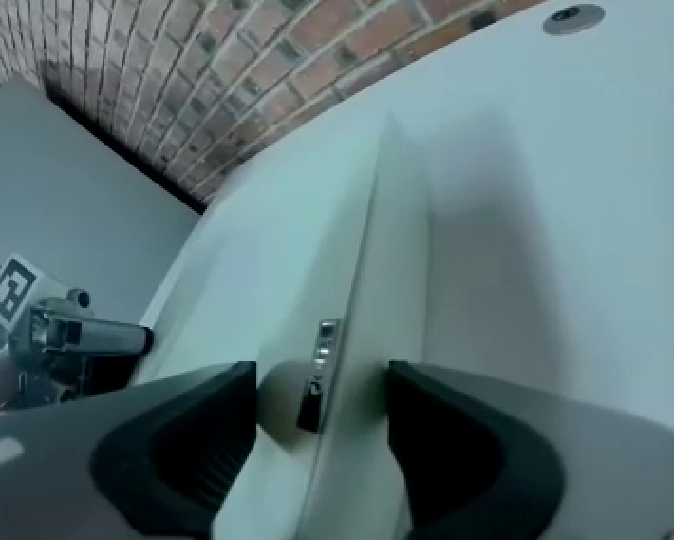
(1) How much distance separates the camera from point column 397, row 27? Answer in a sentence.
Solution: The estimated depth of point column 397, row 27 from the camera is 11.5 in.
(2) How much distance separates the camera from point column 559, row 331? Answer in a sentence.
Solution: The estimated depth of point column 559, row 331 from the camera is 4.4 in.
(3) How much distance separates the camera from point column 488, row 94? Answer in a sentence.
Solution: The estimated depth of point column 488, row 94 from the camera is 7.8 in.
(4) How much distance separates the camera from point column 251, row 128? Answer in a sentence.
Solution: The estimated depth of point column 251, row 128 from the camera is 22.2 in.
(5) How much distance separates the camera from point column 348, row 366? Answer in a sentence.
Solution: The estimated depth of point column 348, row 366 from the camera is 4.0 in.
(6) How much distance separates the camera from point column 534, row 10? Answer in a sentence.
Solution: The estimated depth of point column 534, row 10 from the camera is 7.6 in.
